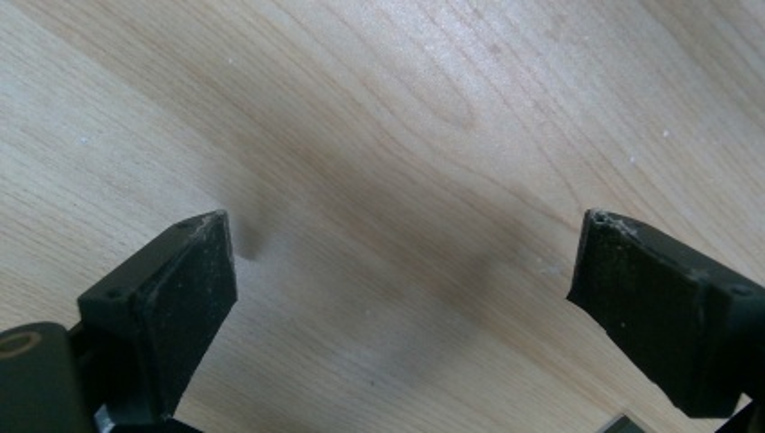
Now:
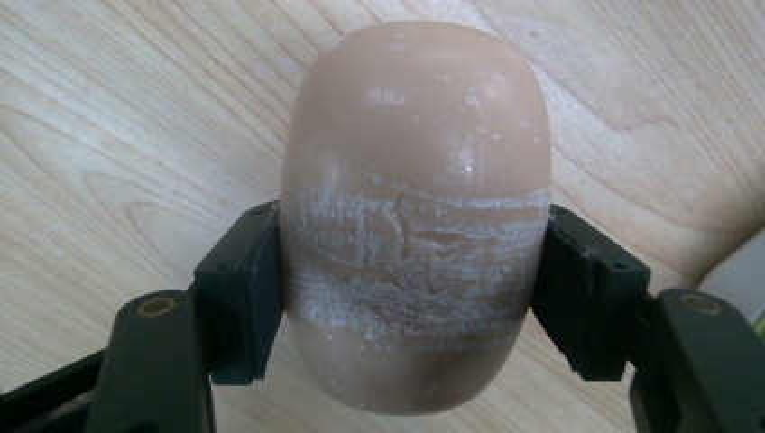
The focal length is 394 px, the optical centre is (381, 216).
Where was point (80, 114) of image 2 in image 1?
out of view
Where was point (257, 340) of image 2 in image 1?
on the gripper
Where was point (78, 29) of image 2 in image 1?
out of view
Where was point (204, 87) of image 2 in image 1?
out of view
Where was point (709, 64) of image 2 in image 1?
out of view
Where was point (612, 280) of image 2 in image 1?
on the gripper
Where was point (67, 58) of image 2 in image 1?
out of view
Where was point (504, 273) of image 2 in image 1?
moved
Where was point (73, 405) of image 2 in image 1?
on the gripper
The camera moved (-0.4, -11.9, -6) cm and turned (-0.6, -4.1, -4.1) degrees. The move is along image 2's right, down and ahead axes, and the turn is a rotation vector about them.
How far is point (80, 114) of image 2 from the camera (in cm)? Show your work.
Match in image 1: out of view, so can't triangulate
Estimated depth: about 11.5 cm
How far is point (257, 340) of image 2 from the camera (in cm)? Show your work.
Match in image 1: it moves with the camera, so can't triangulate
Estimated depth: about 7.1 cm
